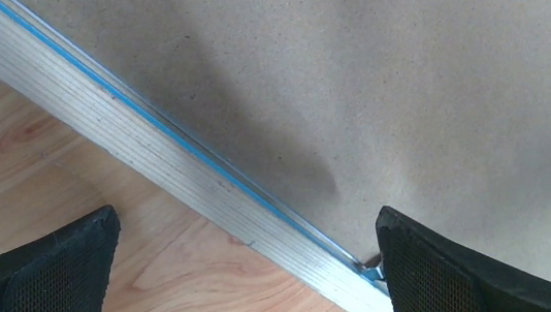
1. Measure how far the point at <240, 110> and the point at <364, 230> are from each other.
A. 16.4cm
B. 7.6cm
C. 35.1cm
D. 75.5cm
B
2. What's nearer the camera in this picture, the point at <297, 108> or the point at <364, 230>?
A. the point at <364, 230>
B. the point at <297, 108>
B
3. What distance is there between the point at <232, 41> and the point at <433, 129>?
A. 8.9cm
B. 6.1cm
A
4. the point at <433, 129> vs the point at <2, 239>, which is further away
A. the point at <2, 239>
B. the point at <433, 129>
B
5. How much more remote from the camera is the point at <240, 110> than the point at <21, 24>?
A. 1.0cm
B. 1.8cm
C. 3.4cm
C
